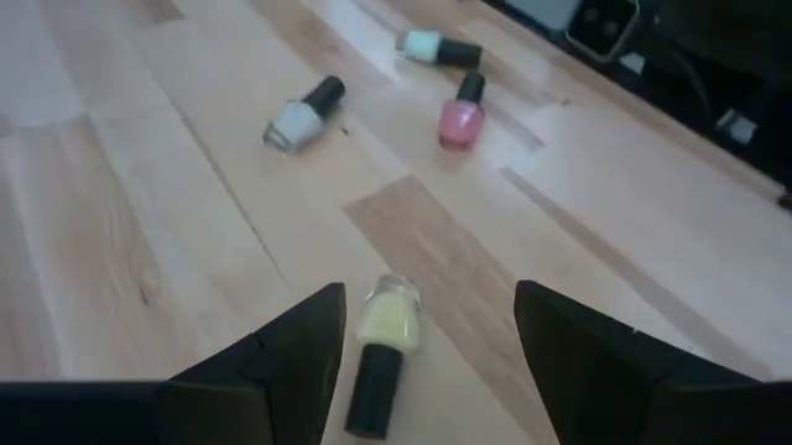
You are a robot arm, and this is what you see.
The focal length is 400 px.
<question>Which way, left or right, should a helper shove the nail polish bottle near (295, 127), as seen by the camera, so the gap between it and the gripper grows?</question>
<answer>Left</answer>
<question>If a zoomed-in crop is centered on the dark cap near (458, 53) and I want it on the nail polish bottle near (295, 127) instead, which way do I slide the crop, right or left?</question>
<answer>Left</answer>
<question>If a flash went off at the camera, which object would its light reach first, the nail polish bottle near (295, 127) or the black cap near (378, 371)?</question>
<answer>The black cap</answer>
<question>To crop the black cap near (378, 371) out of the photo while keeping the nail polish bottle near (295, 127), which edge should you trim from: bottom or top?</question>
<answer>Bottom</answer>
